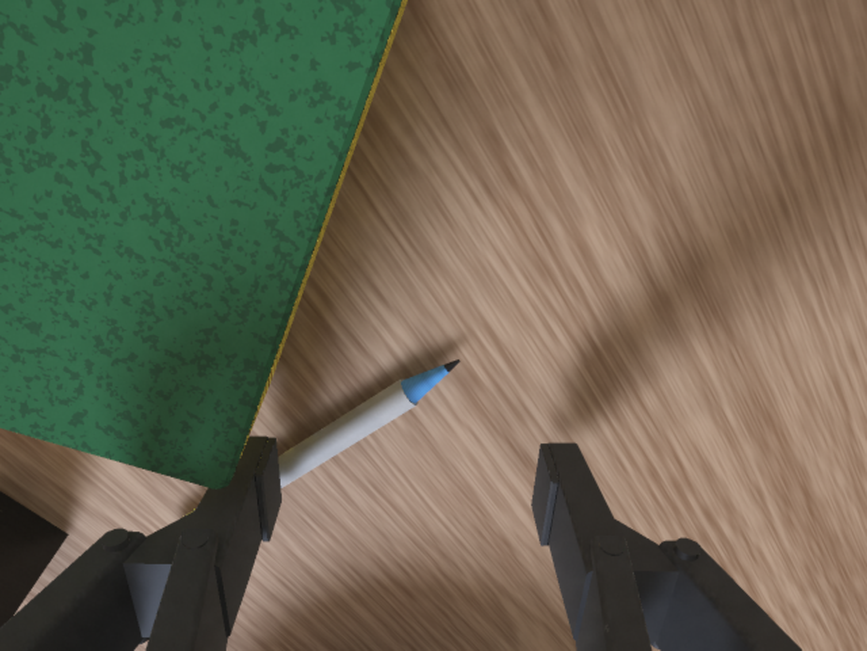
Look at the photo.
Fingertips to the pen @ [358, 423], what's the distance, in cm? 1.8
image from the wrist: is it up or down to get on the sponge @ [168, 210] up
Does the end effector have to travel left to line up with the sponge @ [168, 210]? Yep
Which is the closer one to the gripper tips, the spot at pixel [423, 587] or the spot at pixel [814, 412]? spot at pixel [423, 587]
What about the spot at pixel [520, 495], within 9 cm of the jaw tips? Yep
